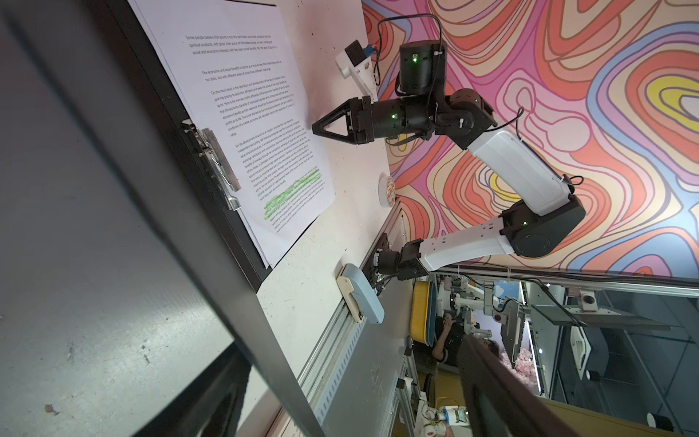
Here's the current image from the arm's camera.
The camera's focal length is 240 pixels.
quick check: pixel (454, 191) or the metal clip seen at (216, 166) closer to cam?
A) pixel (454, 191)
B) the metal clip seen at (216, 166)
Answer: B) the metal clip seen at (216, 166)
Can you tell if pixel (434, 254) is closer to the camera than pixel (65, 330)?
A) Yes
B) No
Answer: B) No
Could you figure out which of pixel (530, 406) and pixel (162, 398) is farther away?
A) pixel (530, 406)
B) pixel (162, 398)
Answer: B) pixel (162, 398)
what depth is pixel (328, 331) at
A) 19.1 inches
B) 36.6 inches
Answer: A) 19.1 inches
